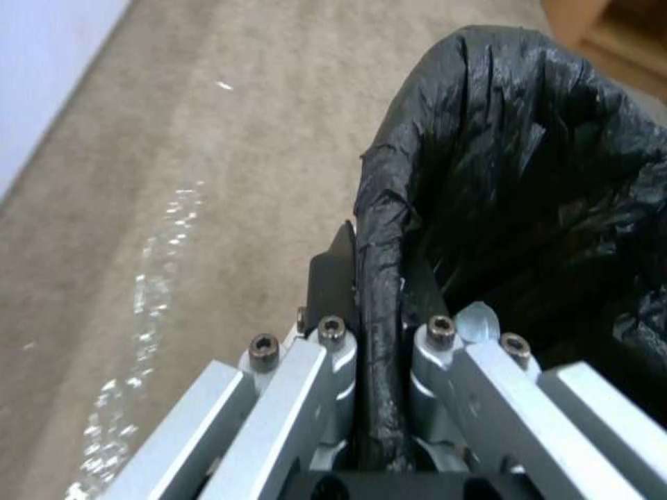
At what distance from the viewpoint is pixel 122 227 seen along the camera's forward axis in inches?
18.19

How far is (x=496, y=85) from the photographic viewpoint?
13.4 centimetres

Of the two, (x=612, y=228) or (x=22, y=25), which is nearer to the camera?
(x=612, y=228)

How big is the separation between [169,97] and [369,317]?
594 mm

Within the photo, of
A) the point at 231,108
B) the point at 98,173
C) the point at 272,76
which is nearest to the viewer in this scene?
the point at 98,173

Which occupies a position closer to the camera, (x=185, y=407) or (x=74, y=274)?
(x=185, y=407)

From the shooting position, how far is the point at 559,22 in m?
1.099

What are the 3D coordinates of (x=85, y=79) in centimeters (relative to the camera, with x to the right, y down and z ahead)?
(-39.4, -20.1, 53.7)

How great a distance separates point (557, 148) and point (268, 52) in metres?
0.645

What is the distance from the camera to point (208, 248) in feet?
1.576

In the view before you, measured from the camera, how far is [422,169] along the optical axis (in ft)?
0.436

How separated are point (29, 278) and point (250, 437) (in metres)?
0.490

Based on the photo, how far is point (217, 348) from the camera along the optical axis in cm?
42.8

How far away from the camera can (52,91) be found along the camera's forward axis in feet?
1.538

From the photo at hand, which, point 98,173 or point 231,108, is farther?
point 231,108

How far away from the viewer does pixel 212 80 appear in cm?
61.8

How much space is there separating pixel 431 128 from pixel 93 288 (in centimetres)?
45.0

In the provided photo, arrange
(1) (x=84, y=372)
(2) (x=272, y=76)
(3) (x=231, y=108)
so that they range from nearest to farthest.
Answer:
(1) (x=84, y=372), (3) (x=231, y=108), (2) (x=272, y=76)

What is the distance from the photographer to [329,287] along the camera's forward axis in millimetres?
106

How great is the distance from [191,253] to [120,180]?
0.451 feet

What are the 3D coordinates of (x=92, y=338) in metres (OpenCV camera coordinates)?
(-0.284, 0.080, 0.398)

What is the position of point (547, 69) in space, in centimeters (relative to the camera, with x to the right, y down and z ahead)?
(8.7, -5.4, 13.7)

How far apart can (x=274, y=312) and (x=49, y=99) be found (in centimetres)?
38.0
